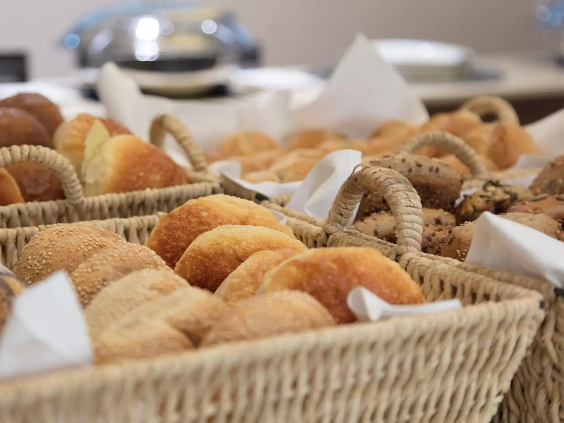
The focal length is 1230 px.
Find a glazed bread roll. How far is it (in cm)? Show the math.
Position in the image: (344, 278)
Endpoints: (268, 273), (420, 288)
Size in the image = √((420 − 268)² + (288 − 273)²) = 153 px
True size ≈ 11.6 cm
Distance = focal length × true size / size in the image = 1230 × 11.6 / 153 = 93.3 cm
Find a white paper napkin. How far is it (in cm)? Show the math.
Position in the image: (362, 95)
Endpoints: (297, 111), (408, 85)
Size in the image = √((408 − 297)² + (111 − 85)²) = 114 px
True size ≈ 15.4 cm
Distance = focal length × true size / size in the image = 1230 × 15.4 / 114 = 166.2 cm
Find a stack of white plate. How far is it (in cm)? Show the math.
Position in the image: (427, 59)
Endpoints: (376, 49), (474, 67)
Size in the image = √((474 − 376)² + (67 − 49)²) = 100 px
True size ≈ 19.9 cm
Distance = focal length × true size / size in the image = 1230 × 19.9 / 100 = 244.8 cm
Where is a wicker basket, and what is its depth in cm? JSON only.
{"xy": [74, 189], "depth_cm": 120.5}
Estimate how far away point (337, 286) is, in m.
0.924
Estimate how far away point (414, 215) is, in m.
1.027
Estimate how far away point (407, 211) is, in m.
1.020
